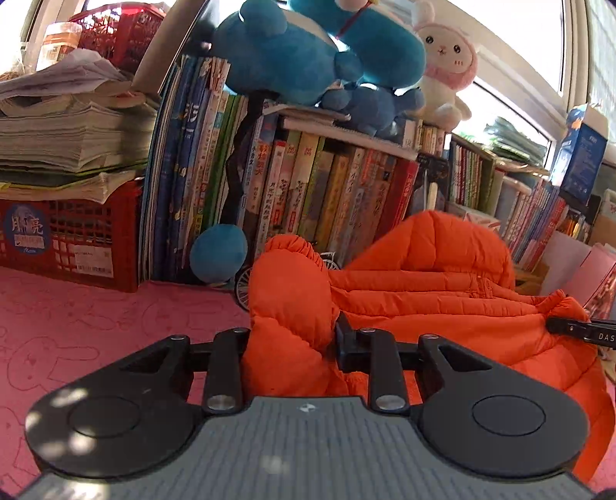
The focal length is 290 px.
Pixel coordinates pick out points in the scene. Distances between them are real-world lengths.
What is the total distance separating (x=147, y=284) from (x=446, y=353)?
1.168ft

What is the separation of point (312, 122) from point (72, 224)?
0.330 metres

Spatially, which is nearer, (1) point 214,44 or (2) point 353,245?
(1) point 214,44

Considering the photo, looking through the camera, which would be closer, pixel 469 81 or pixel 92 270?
pixel 92 270

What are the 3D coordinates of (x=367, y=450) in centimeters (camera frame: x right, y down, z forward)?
(1.1, 3.8, 4.4)

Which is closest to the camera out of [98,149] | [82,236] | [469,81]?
[98,149]

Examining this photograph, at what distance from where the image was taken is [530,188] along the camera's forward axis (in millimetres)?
448

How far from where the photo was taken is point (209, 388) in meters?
0.063

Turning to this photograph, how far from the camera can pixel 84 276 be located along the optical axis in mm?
291

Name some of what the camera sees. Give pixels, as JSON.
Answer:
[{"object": "orange jacket", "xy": [443, 308]}, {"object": "black bar", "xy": [585, 331]}]

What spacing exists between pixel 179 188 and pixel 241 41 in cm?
18.8

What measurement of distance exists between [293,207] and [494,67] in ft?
2.028

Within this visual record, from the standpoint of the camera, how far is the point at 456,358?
79 mm

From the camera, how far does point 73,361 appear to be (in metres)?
0.187

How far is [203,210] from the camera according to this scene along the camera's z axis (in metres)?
0.330

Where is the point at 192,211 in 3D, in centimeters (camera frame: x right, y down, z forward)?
(-13.5, -4.4, 31.7)

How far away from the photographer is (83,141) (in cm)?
19.3

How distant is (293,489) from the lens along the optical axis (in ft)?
0.116
